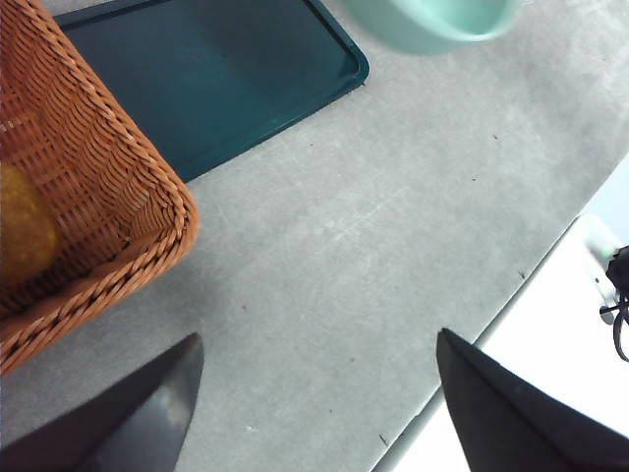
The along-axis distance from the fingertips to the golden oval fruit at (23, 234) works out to 4.8 inches.
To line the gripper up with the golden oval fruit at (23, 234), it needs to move 6.4 inches left.
